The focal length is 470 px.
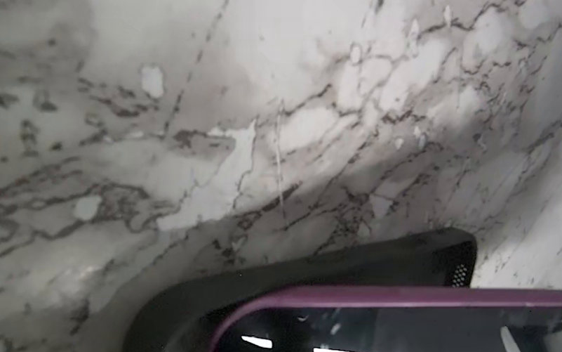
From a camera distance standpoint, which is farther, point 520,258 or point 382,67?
point 520,258

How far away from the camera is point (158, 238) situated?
3.60 inches

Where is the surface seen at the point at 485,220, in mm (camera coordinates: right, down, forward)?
(87, 19, 215)

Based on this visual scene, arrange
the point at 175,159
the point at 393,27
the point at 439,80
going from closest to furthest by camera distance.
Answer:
the point at 175,159
the point at 393,27
the point at 439,80

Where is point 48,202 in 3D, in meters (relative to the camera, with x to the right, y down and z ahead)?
(-0.038, 0.004, 0.073)

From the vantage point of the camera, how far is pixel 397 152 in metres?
0.149

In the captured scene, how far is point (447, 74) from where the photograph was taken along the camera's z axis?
6.32 inches

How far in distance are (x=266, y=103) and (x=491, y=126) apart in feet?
0.408

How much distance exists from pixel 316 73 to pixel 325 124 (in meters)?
0.013

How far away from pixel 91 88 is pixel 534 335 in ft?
0.421

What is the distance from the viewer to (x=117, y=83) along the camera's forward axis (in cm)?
7.8

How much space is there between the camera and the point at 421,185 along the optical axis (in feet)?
0.542

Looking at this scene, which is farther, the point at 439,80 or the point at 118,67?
the point at 439,80

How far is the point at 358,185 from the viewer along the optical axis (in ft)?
0.453

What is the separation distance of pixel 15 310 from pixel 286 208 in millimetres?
65

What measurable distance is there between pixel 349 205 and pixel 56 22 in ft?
0.298

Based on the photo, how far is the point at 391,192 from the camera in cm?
15.2

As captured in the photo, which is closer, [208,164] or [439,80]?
[208,164]

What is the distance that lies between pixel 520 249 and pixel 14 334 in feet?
0.833

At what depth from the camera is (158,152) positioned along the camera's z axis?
0.286 feet

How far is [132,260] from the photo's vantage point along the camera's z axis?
88 millimetres

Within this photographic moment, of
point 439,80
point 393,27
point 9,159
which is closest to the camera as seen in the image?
point 9,159

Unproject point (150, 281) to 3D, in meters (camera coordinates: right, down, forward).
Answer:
(-0.026, 0.020, 0.092)
